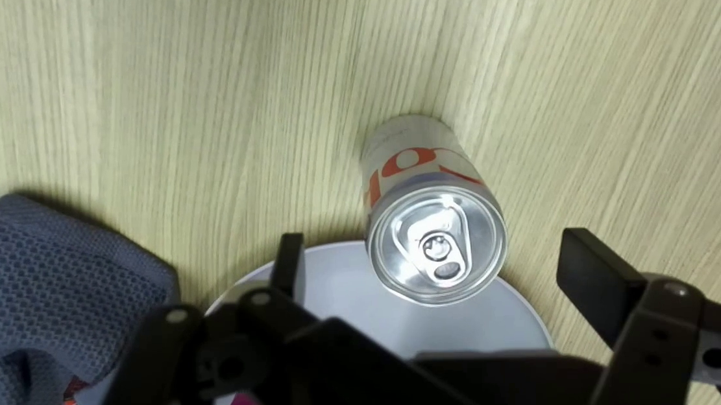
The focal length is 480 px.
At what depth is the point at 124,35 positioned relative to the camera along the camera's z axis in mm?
258

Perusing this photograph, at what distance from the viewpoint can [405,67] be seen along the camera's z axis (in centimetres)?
26.7

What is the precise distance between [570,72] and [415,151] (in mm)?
120

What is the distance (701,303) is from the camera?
0.381 feet

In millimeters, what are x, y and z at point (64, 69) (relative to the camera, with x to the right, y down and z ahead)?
(-169, -76, 265)

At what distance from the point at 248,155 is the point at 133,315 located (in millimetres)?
137

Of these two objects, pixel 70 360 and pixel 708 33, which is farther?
pixel 70 360

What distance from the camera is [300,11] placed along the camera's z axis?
25.5cm

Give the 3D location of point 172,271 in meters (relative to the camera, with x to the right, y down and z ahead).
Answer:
(-0.127, 0.046, 0.316)

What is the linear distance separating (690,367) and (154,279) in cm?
30.2

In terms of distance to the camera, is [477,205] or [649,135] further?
[649,135]

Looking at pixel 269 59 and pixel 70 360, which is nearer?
pixel 269 59

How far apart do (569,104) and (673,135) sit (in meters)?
0.066

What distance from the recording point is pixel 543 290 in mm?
328

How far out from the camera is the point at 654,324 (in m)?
0.100

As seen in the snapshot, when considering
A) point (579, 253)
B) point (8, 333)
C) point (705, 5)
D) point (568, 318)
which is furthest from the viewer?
point (568, 318)

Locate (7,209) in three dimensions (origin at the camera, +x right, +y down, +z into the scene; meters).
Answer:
(-0.211, 0.004, 0.276)

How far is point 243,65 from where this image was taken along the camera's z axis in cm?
26.5

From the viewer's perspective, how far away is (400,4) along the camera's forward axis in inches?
10.00

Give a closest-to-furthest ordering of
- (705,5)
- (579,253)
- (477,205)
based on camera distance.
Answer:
(579,253) → (477,205) → (705,5)

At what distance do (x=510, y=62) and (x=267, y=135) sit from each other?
0.474ft

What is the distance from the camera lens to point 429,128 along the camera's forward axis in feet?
0.820

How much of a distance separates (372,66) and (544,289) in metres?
0.189
